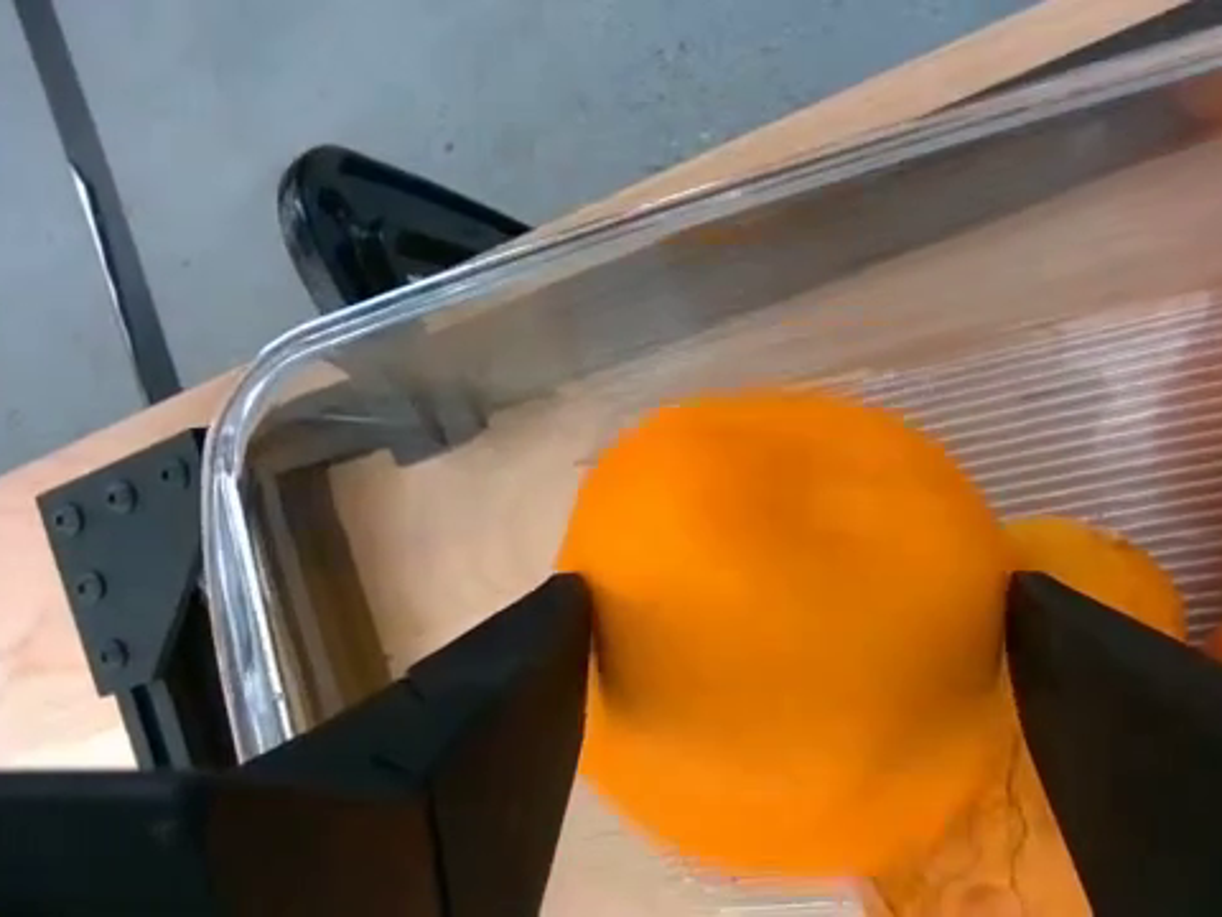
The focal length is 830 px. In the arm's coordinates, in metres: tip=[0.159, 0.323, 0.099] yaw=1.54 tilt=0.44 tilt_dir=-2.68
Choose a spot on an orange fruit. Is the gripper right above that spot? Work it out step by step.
Orange fruit: at (775, 610)
Where the gripper would land: (783, 611)
Offset right in the image ~ 0.001 m
Offset up in the image ~ 0.003 m
Image right, in the arm's axes = (cos(yaw), sin(yaw)) = (cos(1.54), sin(1.54)) = (0.031, 1.000)
Image up, in the arm's axes = (-sin(yaw), cos(yaw)) = (-1.000, 0.031)
Move = offset right * image right + offset up * image up = 0.001 * (0.031, 1.000) + 0.003 * (-1.000, 0.031) = (-0.003, 0.001) m
New position = tip + move = (0.159, 0.323) + (-0.003, 0.001) = (0.156, 0.324) m
Length of the move = sqrt((-0.003)**2 + 0.001**2) = 0.003 m
Lined up (within 0.02 m)? 0.003 < 0.02, so yes
